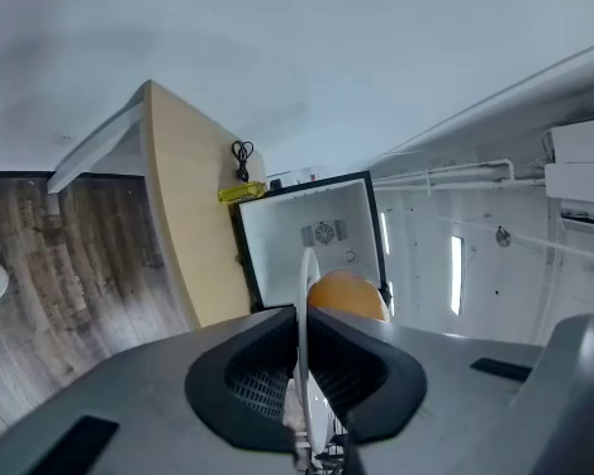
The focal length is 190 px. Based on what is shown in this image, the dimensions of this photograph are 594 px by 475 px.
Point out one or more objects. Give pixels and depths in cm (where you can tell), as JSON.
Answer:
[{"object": "fridge", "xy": [310, 232], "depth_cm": 77.3}, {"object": "orange", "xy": [348, 298]}]

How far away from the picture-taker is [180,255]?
0.331 meters

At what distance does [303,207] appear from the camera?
75.7 cm

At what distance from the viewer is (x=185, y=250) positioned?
1.144ft

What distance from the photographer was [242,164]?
69.5 centimetres

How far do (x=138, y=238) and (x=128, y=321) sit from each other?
44.9 centimetres

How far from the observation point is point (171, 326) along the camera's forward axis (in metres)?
1.034

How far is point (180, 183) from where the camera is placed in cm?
35.7

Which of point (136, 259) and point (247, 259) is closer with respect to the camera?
point (247, 259)

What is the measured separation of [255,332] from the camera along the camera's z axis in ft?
0.267

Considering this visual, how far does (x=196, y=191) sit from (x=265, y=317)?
41.7 cm

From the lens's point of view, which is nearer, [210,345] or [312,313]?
[210,345]

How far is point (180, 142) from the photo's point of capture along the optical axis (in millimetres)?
361

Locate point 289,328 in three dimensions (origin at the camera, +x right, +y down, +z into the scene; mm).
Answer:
(-4, 50, 101)

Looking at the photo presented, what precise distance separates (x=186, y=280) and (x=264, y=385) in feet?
1.052

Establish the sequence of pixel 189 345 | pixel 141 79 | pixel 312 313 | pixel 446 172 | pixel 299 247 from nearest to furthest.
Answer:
pixel 189 345
pixel 312 313
pixel 141 79
pixel 299 247
pixel 446 172

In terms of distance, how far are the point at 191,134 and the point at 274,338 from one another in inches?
20.29

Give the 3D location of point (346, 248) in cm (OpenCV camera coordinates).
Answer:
(20.1, 4.8, 77.1)
